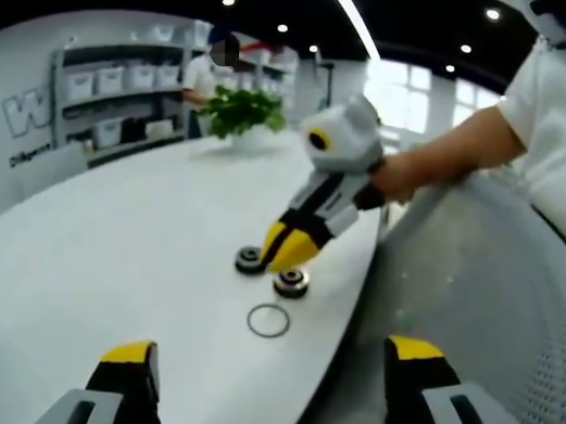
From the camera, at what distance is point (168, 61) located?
217.8cm

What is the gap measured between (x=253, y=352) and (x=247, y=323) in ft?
0.118

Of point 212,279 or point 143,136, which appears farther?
point 143,136

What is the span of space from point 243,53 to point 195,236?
3715mm

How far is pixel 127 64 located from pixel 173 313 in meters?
2.894

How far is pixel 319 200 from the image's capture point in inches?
10.02

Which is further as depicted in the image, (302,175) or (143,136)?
(143,136)

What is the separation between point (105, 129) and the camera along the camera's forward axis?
1.681m

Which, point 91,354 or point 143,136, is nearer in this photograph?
point 91,354

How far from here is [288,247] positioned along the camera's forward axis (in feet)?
0.690

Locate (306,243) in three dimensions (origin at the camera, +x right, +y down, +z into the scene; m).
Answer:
(0.022, 0.028, 0.207)

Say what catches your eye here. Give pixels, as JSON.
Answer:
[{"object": "ring", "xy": [268, 319]}]

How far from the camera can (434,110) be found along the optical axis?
3695mm

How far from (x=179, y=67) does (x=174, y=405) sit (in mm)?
2978

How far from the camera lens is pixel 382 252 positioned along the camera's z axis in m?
0.361

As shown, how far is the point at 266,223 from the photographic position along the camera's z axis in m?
0.409

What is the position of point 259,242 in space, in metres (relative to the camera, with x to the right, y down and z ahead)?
(-0.037, 0.047, 0.354)

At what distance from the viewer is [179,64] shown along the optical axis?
2230 millimetres
